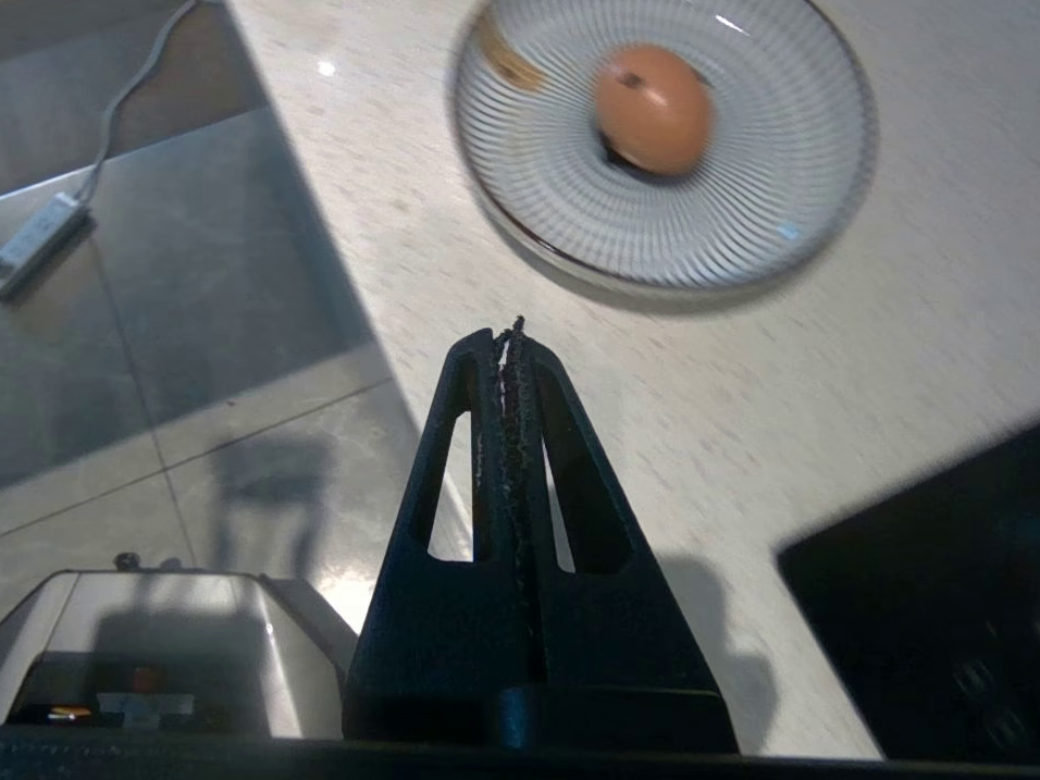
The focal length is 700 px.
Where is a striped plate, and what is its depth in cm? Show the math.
Pixel: (776, 205)
Edges: (458, 147), (874, 147)
Span in pixels = 874 − 458 = 416 px
Actual span ≈ 18.2 cm
Distance = focal length × actual span / span in pixels = 700 × 18.2 / 416 = 30.6 cm
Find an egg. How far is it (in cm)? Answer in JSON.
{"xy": [653, 109], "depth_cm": 29.6}
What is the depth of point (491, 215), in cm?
30.7
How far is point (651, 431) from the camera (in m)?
0.276
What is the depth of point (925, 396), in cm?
28.2
